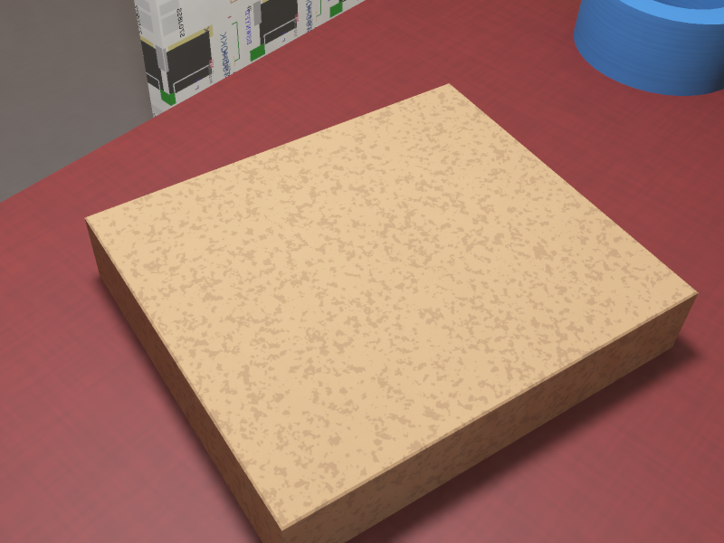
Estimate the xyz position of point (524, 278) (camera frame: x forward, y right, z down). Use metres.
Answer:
(0.362, 0.067, 0.003)

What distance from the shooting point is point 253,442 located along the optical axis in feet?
0.995

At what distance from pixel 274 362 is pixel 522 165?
16.1 centimetres

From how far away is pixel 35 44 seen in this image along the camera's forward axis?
199.5 cm

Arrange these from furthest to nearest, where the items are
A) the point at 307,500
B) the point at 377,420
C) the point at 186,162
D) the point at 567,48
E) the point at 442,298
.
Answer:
1. the point at 567,48
2. the point at 186,162
3. the point at 442,298
4. the point at 377,420
5. the point at 307,500

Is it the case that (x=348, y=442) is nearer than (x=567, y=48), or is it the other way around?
(x=348, y=442)

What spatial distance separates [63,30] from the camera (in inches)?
80.30

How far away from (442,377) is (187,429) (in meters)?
0.106

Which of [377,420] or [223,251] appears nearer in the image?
[377,420]

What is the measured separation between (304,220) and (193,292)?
6.1cm

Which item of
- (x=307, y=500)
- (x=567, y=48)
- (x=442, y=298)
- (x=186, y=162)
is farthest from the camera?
(x=567, y=48)

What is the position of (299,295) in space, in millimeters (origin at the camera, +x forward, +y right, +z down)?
(351, -25, 10)

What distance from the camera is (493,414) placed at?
320mm

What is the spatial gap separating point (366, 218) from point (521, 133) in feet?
0.487

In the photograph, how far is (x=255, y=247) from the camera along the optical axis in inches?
14.48

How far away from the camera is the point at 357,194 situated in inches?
15.48

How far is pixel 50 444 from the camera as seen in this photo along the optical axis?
34.3 cm

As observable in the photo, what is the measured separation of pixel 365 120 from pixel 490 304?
5.03 inches

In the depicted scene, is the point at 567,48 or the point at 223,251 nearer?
the point at 223,251

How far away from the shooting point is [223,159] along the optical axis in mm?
464

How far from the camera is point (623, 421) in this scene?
36.1 centimetres

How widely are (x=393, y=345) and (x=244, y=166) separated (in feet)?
0.398

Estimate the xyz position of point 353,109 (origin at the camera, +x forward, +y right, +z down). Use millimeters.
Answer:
(499, -5, -93)
